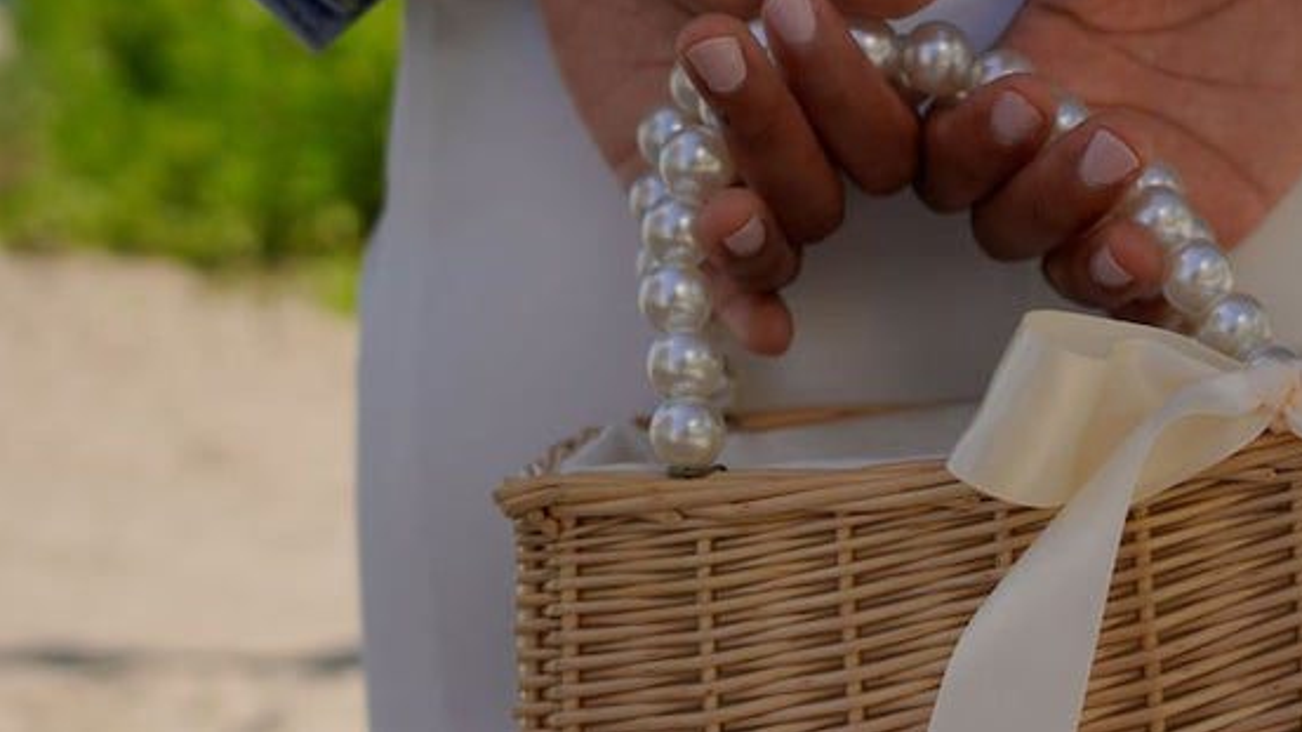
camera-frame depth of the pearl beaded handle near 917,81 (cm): 67
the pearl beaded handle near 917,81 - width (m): 0.11
